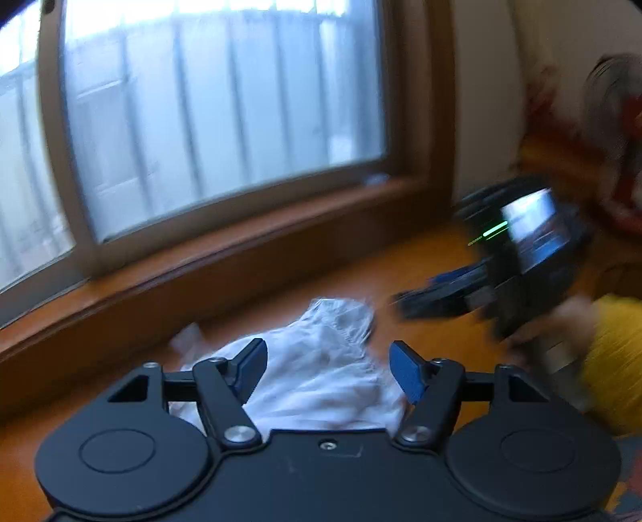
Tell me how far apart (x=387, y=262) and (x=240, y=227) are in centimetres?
26.3

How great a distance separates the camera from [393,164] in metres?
0.69

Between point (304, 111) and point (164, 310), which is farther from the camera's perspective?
point (304, 111)

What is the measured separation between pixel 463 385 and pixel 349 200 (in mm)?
483

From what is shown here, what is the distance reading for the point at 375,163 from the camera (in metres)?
0.65

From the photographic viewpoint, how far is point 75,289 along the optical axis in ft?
1.18

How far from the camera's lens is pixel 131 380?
75mm

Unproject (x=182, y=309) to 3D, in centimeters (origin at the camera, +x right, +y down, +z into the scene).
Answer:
(-20.6, 6.2, 39.8)

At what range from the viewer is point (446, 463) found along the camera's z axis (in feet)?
0.15

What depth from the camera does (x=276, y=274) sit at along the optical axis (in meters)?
0.47

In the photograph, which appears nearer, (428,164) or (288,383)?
(288,383)

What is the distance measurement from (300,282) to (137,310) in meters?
0.26

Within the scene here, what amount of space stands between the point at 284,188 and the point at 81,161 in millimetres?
375

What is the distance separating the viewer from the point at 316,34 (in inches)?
18.25

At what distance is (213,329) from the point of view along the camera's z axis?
0.41 metres

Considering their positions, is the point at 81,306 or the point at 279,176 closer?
the point at 81,306

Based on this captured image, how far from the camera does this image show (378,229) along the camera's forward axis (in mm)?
568

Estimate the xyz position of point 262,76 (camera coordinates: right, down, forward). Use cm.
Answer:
(-11.1, -34.1, 44.9)

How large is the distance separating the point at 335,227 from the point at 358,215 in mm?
54

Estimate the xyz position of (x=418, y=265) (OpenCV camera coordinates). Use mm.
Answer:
(166, -2, 514)

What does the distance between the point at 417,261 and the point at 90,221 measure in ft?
1.85
